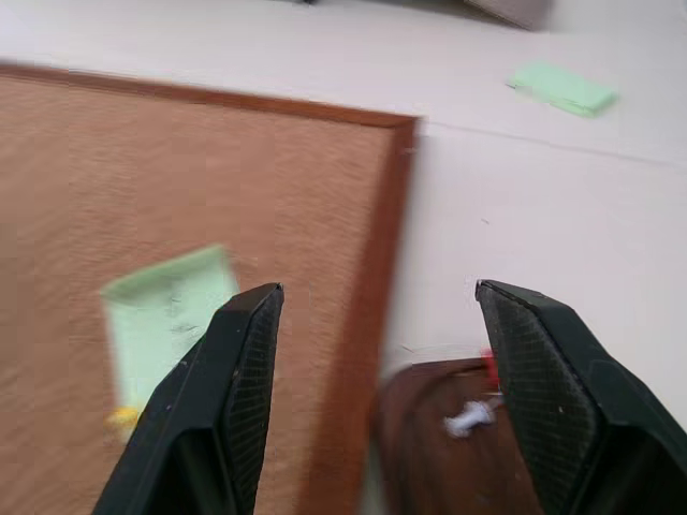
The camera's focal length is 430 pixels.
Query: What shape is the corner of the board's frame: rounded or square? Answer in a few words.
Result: Square
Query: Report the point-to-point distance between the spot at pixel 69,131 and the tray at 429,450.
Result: 275 mm
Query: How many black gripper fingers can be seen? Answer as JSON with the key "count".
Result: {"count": 2}
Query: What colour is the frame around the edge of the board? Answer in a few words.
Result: Reddish brown
